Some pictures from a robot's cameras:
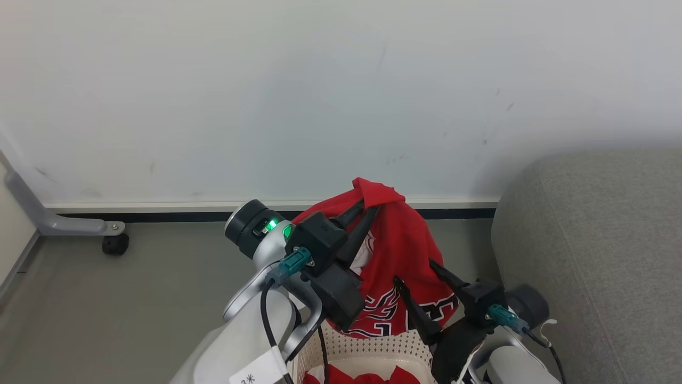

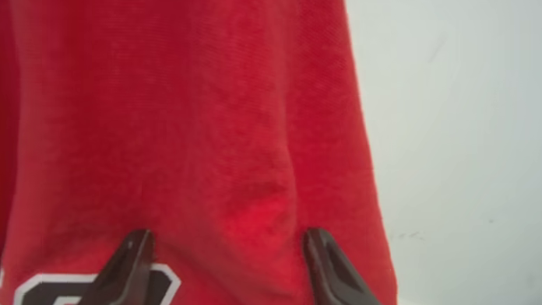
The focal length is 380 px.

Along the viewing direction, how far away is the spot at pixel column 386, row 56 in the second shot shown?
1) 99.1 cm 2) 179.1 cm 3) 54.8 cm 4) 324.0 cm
3)
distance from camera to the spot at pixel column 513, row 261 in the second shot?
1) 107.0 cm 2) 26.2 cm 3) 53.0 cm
3)
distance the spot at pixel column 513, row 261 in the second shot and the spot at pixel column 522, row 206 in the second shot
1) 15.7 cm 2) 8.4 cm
2)
